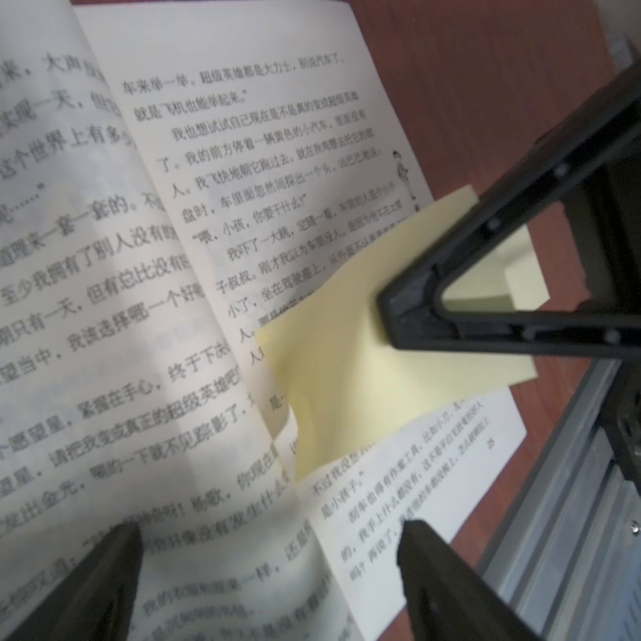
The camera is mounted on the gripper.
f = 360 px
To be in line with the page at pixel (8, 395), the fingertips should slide 0.066 m left.
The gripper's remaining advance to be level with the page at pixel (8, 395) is 0.010 m.
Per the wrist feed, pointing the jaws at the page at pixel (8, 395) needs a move up.
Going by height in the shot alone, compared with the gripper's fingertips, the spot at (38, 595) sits lower.
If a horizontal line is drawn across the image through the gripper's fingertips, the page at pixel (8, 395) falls above it.
